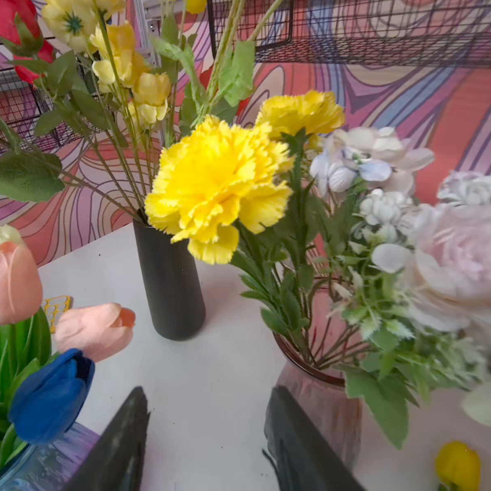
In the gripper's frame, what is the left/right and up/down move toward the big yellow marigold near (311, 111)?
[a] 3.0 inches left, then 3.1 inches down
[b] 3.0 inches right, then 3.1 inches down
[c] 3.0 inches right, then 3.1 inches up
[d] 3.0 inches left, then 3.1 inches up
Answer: [c] 3.0 inches right, then 3.1 inches up
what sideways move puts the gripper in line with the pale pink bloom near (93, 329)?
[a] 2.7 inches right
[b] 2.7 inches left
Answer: [b] 2.7 inches left
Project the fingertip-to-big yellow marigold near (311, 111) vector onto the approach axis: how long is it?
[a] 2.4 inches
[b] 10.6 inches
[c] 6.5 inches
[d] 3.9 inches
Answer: [c] 6.5 inches
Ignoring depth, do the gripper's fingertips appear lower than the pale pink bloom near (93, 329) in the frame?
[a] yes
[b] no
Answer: [a] yes
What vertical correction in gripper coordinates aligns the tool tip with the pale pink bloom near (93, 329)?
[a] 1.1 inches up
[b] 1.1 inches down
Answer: [b] 1.1 inches down
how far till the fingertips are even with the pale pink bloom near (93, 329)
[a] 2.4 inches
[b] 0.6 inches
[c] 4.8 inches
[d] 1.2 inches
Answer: [a] 2.4 inches
